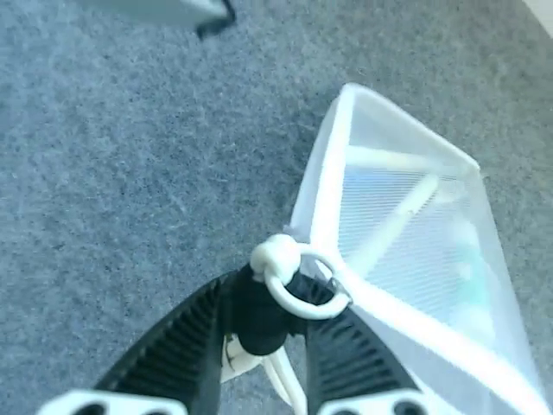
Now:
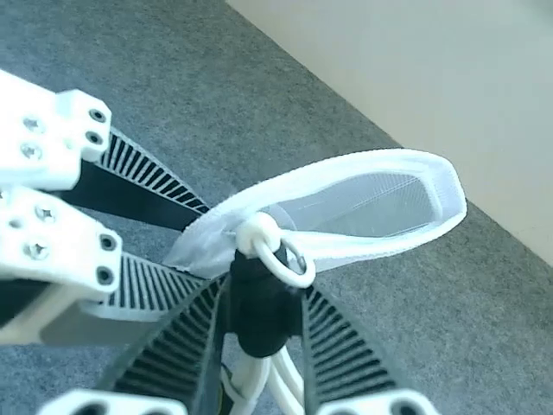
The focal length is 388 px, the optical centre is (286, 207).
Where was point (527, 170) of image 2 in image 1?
out of view
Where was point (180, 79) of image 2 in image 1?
out of view
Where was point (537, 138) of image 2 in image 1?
out of view
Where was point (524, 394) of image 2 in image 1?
out of view
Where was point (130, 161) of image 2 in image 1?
moved
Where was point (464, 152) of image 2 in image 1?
out of view
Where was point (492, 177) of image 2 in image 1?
out of view
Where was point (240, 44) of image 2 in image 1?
out of view
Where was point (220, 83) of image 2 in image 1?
out of view
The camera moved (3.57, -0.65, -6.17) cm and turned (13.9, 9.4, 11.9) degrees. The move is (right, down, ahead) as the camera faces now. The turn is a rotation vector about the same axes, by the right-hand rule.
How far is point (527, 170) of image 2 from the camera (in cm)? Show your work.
Same point in image 1: out of view, so can't triangulate
Depth: about 44.7 cm
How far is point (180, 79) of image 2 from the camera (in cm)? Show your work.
Same point in image 1: out of view, so can't triangulate
Depth: about 44.7 cm
